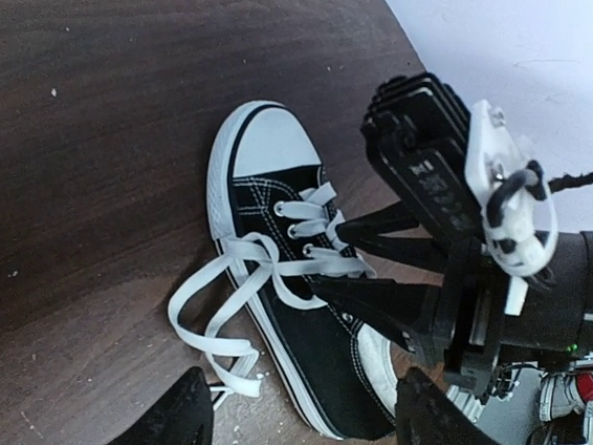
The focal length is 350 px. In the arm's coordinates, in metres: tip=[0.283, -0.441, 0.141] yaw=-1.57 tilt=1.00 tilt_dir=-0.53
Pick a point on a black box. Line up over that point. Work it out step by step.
Black box: at (425, 167)
Going straight down, the gripper lands at: (170, 356)
Offset right in the picture: about 0.011 m
Offset up in the picture: about 0.058 m
Picture right, in the arm's axes = (cos(yaw), sin(yaw)) = (cos(-1.57), sin(-1.57)) = (0.001, -1.000)
Picture up, in the arm's axes = (-sin(yaw), cos(yaw)) = (1.000, 0.001)
Move = offset right * picture right + offset up * picture up = 0.011 * (0.001, -1.000) + 0.058 * (1.000, 0.001) = (0.058, -0.011) m
New position = tip + move = (0.283, -0.441) + (0.058, -0.011) = (0.341, -0.452) m
Distance to move = sqrt(0.058^2 + (-0.011)^2) = 0.059 m
Lined up to begin with (within 0.02 m)? 0.059 >= 0.02, so no
